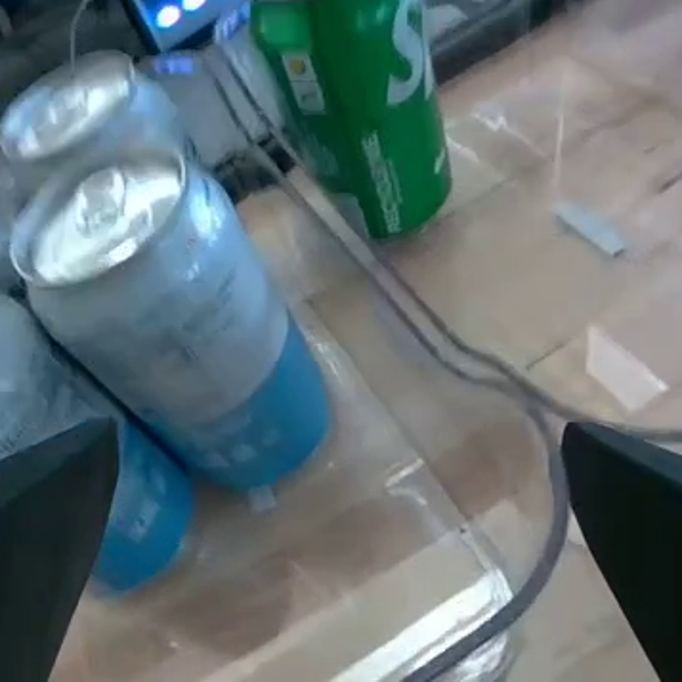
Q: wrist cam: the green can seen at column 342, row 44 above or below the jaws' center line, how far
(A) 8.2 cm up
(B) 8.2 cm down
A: A
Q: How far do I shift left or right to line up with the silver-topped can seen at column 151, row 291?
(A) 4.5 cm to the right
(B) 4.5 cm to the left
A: B
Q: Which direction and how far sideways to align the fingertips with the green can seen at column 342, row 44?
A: 1.1 cm to the right.
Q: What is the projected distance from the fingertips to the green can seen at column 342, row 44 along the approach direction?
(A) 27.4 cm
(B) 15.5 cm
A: B
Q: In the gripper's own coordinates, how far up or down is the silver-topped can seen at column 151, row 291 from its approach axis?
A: 1.2 cm up.
